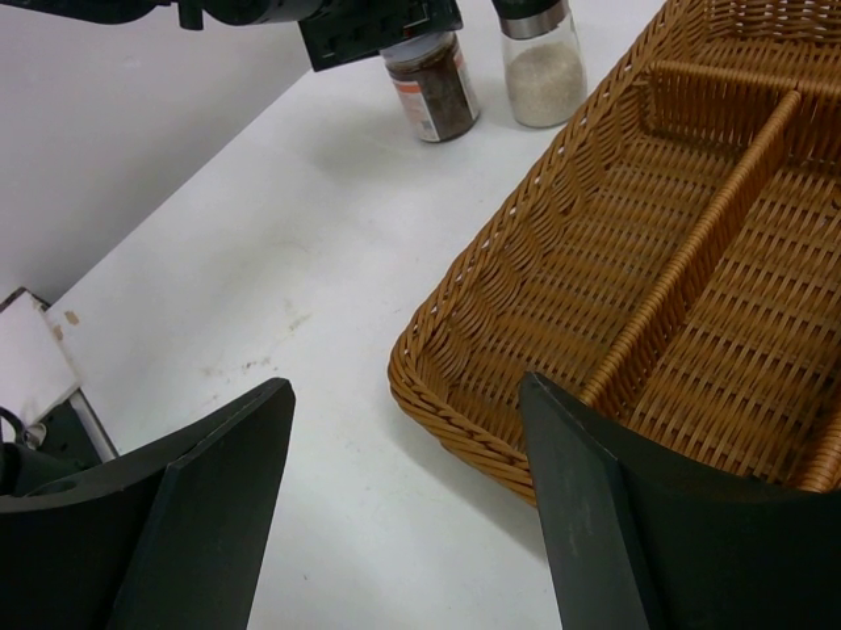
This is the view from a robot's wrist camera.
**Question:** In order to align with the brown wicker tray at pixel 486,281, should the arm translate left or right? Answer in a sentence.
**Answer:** With respect to the fingers, the brown wicker tray at pixel 486,281 is located on the right.

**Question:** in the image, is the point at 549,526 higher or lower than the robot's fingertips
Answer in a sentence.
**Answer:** The point at 549,526 is lower in the image.

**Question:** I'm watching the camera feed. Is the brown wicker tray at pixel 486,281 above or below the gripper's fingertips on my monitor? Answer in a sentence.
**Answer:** The brown wicker tray at pixel 486,281 appears above the gripper's fingertips in the frame.

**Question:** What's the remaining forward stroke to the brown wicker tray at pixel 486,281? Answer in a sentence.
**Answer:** Depth-wise, along the approach, the brown wicker tray at pixel 486,281 lies in front of the fingers by 13.2 centimeters.

